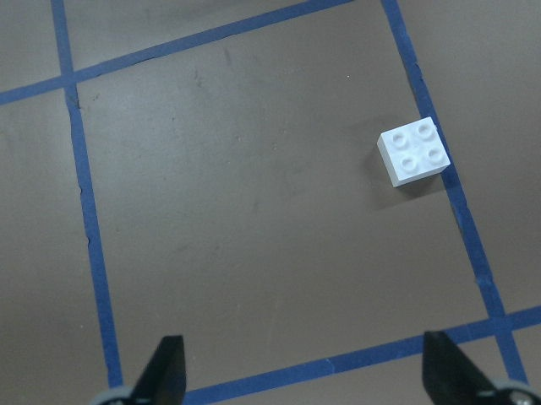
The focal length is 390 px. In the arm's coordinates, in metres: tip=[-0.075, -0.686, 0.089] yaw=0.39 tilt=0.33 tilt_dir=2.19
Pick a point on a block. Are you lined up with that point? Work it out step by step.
Block: pixel (412, 149)
Where the gripper would land: (304, 326)
Gap right in the image ≈ 0.068 m
Gap up in the image ≈ 0.103 m
Image right, in the arm's axes = (cos(yaw), sin(yaw)) = (cos(0.39), sin(0.39)) = (0.925, 0.380)
Image up, in the arm's axes = (-sin(yaw), cos(yaw)) = (-0.380, 0.925)
Move = gap right * image right + gap up * image up = 0.068 * (0.925, 0.380) + 0.103 * (-0.380, 0.925) = (0.024, 0.121) m
New position = tip + move = (-0.075, -0.686) + (0.024, 0.121) = (-0.051, -0.565) m
Distance to move = sqrt(0.024^2 + 0.121^2) = 0.123 m
Lined up (within 0.02 m)? 0.123 >= 0.02, so no
